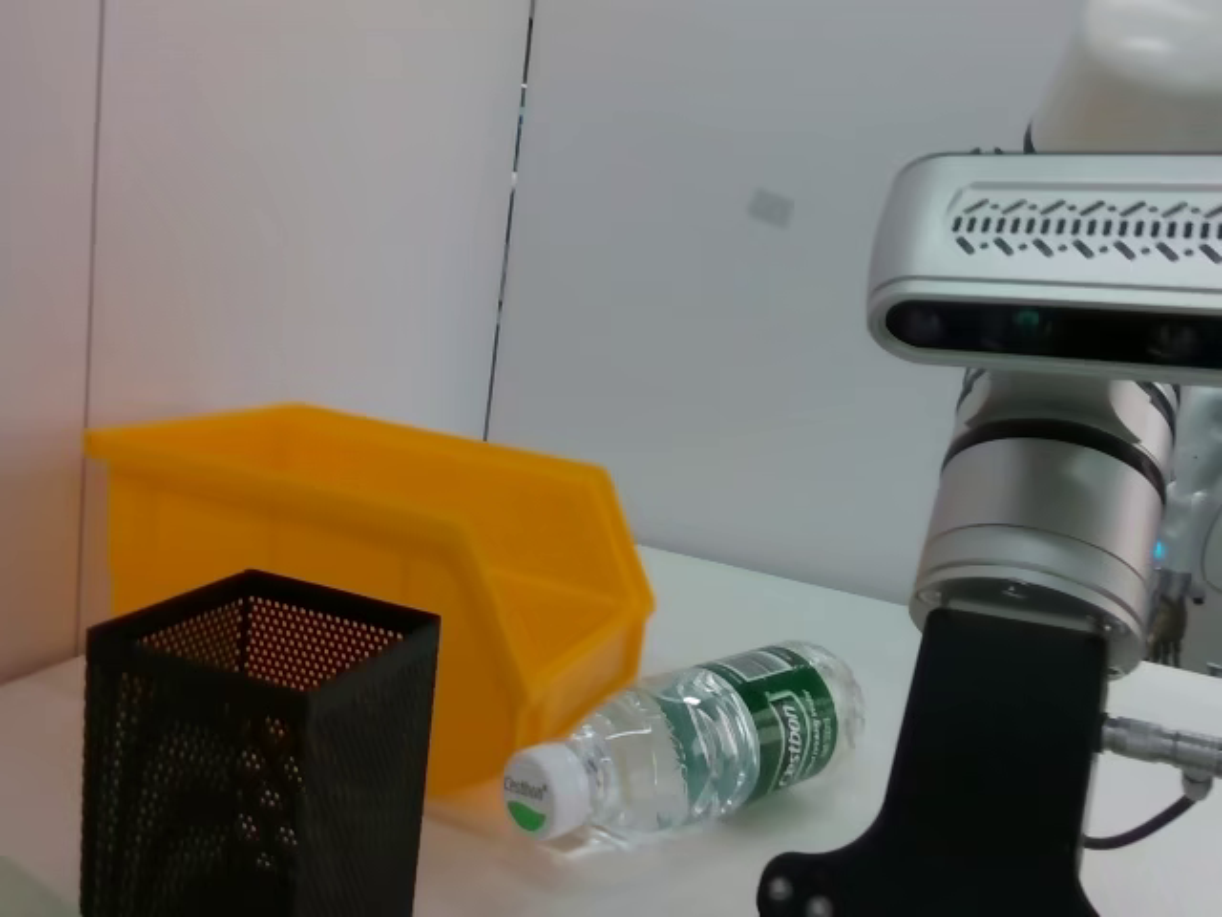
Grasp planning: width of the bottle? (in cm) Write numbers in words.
Six centimetres.
